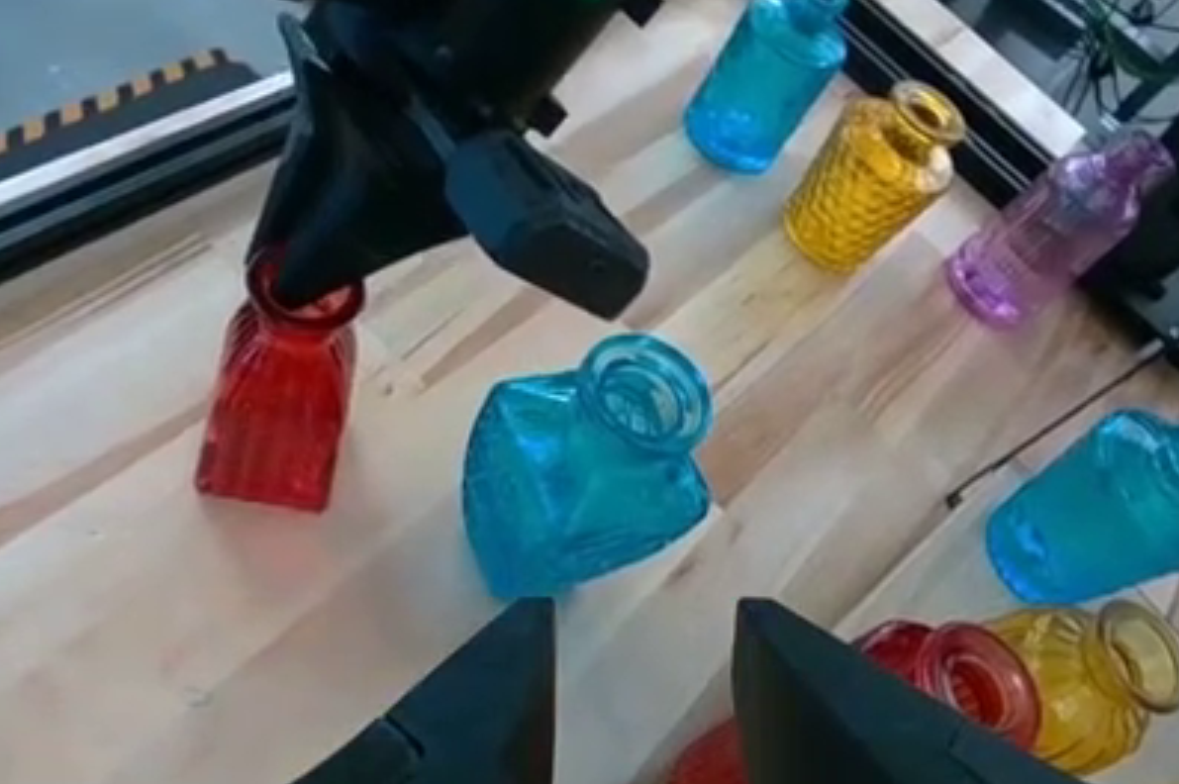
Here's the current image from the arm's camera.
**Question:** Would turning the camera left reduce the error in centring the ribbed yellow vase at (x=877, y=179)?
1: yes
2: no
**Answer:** 2

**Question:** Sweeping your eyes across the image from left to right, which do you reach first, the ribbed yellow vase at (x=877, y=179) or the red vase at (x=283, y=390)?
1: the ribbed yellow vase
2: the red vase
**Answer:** 2

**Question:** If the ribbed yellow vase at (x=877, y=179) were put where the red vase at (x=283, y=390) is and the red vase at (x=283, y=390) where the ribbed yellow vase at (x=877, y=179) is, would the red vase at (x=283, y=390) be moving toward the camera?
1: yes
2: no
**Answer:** 2

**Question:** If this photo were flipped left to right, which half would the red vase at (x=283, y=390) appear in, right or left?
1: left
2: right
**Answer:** 2

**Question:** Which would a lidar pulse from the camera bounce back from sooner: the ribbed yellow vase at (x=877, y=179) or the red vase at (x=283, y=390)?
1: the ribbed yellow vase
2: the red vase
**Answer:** 2

